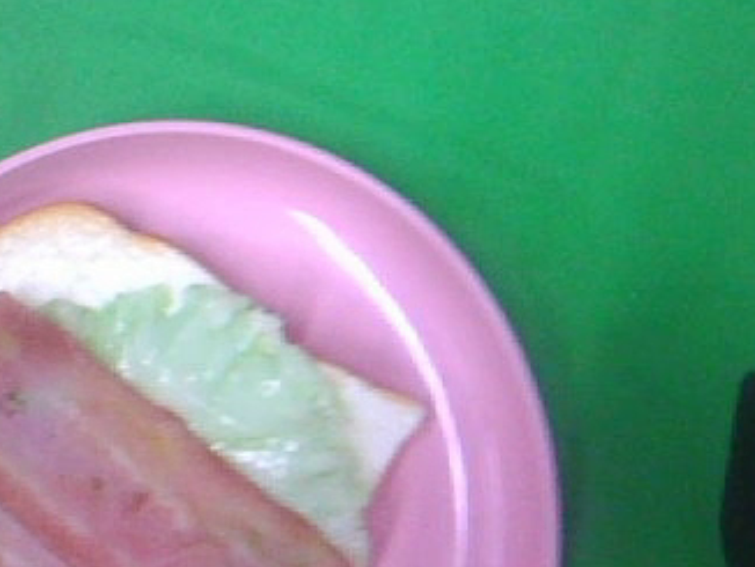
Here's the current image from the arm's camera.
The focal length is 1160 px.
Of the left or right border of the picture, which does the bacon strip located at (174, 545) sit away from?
right
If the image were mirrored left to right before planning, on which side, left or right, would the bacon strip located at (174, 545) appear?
right
